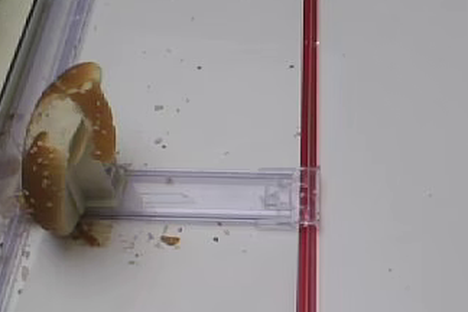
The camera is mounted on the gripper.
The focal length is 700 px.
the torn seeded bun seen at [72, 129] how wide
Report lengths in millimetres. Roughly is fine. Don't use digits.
forty-six millimetres
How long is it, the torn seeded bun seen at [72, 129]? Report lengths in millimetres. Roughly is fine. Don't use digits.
eighty-six millimetres
